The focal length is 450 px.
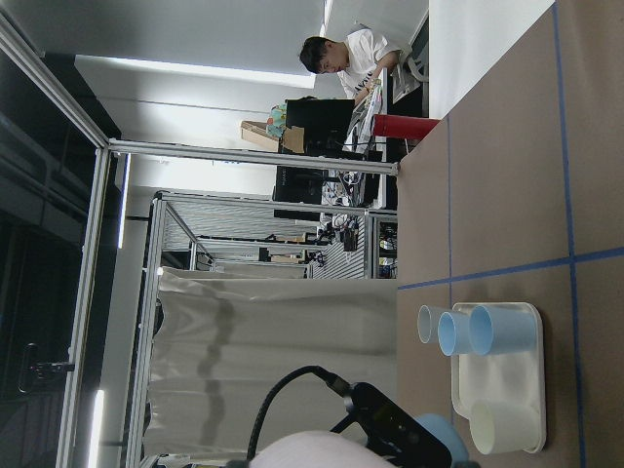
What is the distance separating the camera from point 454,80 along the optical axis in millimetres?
1301

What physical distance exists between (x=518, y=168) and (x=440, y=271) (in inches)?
14.52

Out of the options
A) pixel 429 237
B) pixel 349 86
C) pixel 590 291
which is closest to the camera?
pixel 590 291

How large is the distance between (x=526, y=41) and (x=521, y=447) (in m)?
0.646

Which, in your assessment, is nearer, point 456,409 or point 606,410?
point 606,410

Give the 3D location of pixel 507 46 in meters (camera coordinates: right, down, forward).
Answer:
(0.442, -0.424, 1.024)

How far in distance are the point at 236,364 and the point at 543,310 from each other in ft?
4.716

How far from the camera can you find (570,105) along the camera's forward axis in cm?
63.8

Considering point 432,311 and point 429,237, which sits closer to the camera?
point 432,311

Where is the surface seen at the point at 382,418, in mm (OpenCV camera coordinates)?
(58, 154, 374)

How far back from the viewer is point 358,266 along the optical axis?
83.84 inches

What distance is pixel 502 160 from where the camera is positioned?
81.6 cm

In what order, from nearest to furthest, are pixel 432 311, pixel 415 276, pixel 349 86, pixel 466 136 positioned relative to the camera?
pixel 432 311, pixel 466 136, pixel 415 276, pixel 349 86

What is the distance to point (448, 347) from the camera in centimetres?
81.5

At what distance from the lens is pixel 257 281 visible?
6.317 feet

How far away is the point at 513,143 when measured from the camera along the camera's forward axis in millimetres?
786

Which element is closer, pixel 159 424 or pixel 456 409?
pixel 456 409

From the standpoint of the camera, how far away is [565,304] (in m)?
0.627

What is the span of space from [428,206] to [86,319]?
3.240 feet

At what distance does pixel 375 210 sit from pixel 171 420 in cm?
123.7

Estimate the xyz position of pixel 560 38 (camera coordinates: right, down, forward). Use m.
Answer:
(0.368, -0.290, 0.670)

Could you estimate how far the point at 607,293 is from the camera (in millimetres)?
550

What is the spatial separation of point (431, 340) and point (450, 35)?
93.6cm
